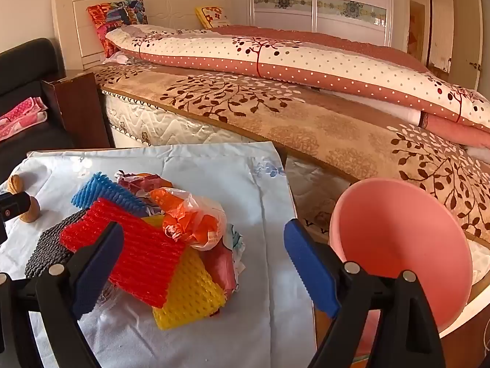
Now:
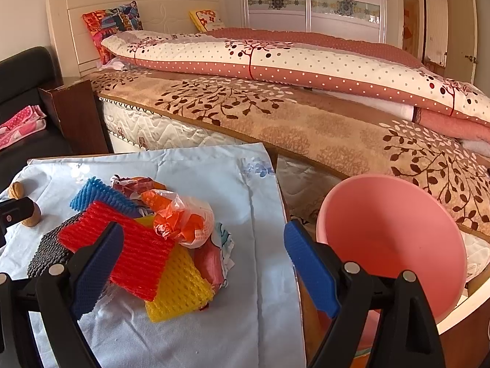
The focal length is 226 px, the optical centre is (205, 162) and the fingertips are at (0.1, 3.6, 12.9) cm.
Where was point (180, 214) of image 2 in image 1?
[193, 215]
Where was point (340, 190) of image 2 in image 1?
[351, 193]
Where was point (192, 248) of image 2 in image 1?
[203, 251]
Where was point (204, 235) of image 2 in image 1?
[217, 238]
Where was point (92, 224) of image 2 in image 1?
[96, 224]
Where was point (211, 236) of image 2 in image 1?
[222, 238]
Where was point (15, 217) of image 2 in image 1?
[14, 213]
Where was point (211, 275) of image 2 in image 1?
[223, 280]
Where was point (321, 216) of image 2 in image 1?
[334, 220]
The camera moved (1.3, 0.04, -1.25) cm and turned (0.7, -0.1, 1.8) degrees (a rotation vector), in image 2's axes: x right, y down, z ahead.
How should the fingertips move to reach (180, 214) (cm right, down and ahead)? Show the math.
Match in image 1: (193, 215)
Lens distortion: small
Without the rotation = (193, 215) rotated by (-0.7, 0.1, -1.8) degrees = (195, 218)
Disparity in x = 195 - 180 = 15 px
Pixels from centre = 195 - 205 = -10 px
Depth = (focal length * move right - pixels from centre * move ahead) / disparity = (226 * 1.3 - (-10) * (-1.25)) / 15 = (293.8 - 12.5) / 15 = 281.3 / 15 = 18.8 cm
Right of the camera ≈ -2.1 cm
Down from the camera ≈ 4.5 cm
Offset = (right, down, depth) - fingertips = (-2.1, 4.5, 18.8) - (0.1, 3.6, 12.9) = (-2.2, 0.9, 5.9) cm
Between the fingers? no
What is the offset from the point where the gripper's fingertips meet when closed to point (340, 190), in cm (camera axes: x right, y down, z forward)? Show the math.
Match in image 1: (351, 193)
Lens distortion: too large to triangulate
Estimated depth ≈ 24.0 cm
Right of the camera ≈ 16.6 cm
Down from the camera ≈ 3.5 cm
Offset = (right, down, depth) - fingertips = (16.6, 3.5, 24.0) - (0.1, 3.6, 12.9) = (16.5, -0.1, 11.1) cm
Between the fingers? no
